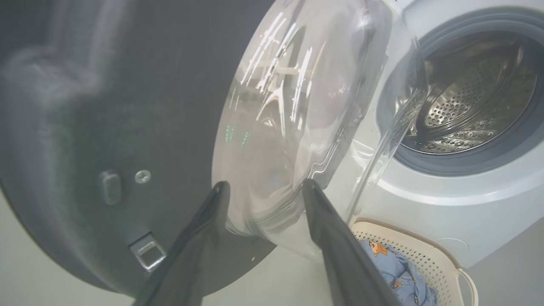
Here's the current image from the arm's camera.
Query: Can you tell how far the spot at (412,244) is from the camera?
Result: The camera is 50.7 cm from the spot at (412,244).
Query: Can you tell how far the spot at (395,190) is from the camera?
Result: The camera is 49.8 cm from the spot at (395,190).
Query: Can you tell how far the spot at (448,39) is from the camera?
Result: The camera is 33.1 cm from the spot at (448,39).
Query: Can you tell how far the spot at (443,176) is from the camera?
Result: The camera is 45.0 cm from the spot at (443,176).
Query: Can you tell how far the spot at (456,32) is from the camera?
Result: The camera is 32.1 cm from the spot at (456,32).
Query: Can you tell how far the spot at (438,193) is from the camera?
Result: The camera is 47.1 cm from the spot at (438,193).
